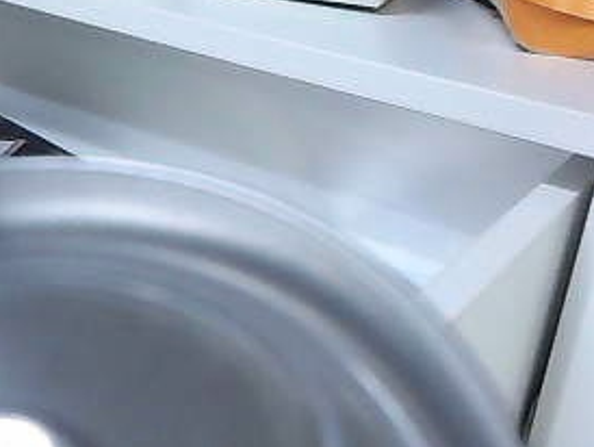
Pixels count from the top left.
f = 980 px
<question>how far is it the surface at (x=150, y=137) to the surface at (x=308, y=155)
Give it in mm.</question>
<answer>121 mm</answer>
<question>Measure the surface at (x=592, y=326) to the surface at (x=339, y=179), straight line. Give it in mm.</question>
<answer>194 mm</answer>
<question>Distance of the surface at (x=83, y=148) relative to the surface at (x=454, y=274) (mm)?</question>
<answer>395 mm</answer>
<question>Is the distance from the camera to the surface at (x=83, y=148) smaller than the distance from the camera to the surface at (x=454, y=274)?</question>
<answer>no</answer>
